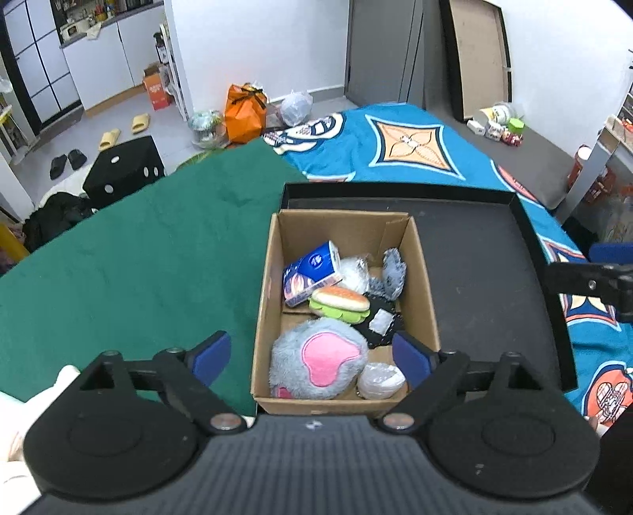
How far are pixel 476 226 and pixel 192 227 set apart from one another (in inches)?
17.93

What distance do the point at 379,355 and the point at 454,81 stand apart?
0.753 m

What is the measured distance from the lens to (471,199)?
446 mm

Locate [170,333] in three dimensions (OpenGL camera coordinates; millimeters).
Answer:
(-182, -89, -342)

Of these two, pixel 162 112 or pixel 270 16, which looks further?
pixel 162 112

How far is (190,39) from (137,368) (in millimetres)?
1419

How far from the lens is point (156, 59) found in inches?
65.96

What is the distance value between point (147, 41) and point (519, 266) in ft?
8.567

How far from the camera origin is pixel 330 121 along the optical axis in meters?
0.592

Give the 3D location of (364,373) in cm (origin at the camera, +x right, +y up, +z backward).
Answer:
(4.9, -10.0, -25.7)

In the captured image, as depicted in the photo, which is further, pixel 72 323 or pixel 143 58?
pixel 143 58

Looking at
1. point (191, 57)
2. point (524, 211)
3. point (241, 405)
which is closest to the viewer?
point (241, 405)

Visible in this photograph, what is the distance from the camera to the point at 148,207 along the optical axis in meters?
0.463

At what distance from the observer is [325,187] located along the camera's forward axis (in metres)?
0.451

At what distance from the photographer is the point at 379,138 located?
1.831 ft

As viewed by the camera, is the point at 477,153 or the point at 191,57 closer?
the point at 477,153

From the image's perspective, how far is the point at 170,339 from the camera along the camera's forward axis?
0.337m

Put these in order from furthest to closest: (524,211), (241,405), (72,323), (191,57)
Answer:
(191,57), (524,211), (72,323), (241,405)

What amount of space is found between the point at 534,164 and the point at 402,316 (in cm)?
64.7

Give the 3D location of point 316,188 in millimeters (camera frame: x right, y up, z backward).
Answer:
(7, 119, -454)

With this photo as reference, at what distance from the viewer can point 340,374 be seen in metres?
0.236

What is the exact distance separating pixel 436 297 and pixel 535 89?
0.914m

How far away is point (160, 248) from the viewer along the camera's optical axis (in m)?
0.417
